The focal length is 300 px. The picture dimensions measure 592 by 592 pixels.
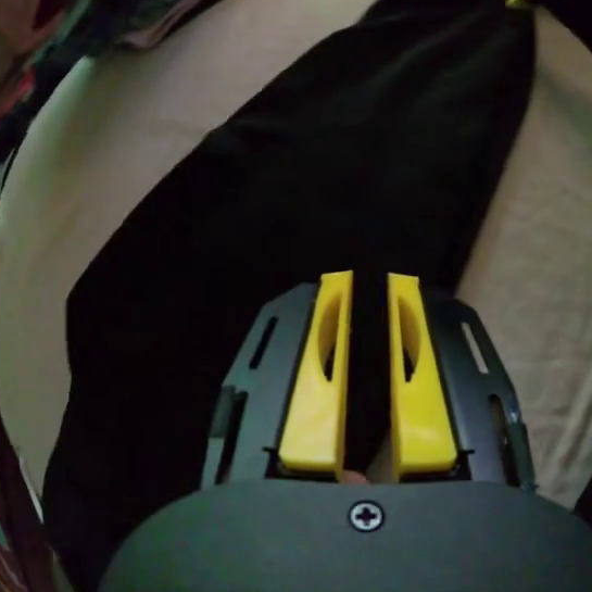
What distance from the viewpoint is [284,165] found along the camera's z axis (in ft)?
0.841

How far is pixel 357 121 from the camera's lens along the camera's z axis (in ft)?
0.809

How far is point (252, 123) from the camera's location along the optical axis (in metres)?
0.277

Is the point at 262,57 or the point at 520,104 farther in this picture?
the point at 262,57

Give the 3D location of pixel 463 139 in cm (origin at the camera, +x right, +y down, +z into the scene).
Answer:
(14.3, -14.2, 22.2)

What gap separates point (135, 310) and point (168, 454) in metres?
0.125

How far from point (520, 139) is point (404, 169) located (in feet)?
0.420

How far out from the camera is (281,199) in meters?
0.249

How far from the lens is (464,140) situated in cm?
22.2

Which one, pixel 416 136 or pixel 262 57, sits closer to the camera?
pixel 416 136

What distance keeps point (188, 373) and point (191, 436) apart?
5.2cm

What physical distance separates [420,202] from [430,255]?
0.150 ft

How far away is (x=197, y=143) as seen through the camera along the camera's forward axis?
320mm

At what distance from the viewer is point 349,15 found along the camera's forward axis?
302 mm

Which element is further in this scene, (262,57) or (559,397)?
(262,57)

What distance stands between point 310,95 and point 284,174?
10.0cm

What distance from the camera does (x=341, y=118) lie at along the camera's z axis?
0.826ft

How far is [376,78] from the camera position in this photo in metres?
0.254

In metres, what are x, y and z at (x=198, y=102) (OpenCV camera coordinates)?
(-0.135, -0.235, 0.335)

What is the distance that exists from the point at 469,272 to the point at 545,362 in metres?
0.097

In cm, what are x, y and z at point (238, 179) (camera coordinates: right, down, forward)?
(-5.5, -10.3, 26.6)
